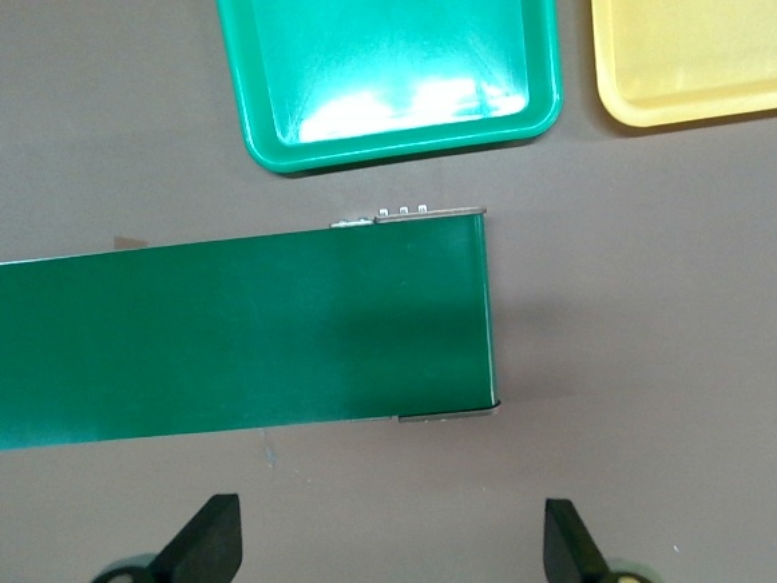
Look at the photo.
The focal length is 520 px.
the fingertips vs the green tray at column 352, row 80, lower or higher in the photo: Lower
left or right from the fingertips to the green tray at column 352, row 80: Left
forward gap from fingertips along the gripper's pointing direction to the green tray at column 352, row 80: 0.285 metres
